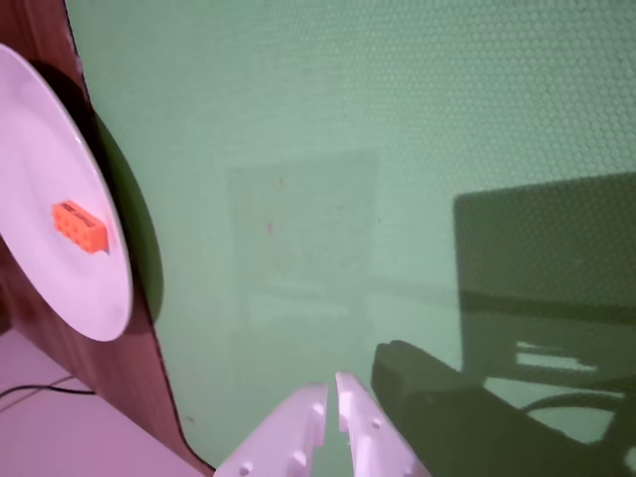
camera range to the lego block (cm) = 19.9
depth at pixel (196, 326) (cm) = 20.1
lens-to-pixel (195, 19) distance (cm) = 12.2
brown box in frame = No
